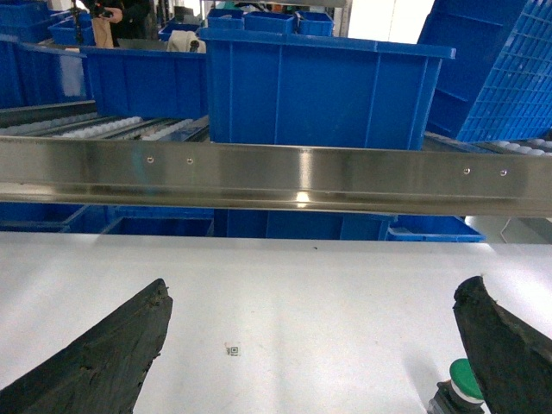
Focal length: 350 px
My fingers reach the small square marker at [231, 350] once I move 0.069 m left, 0.266 m down and 0.187 m forward.
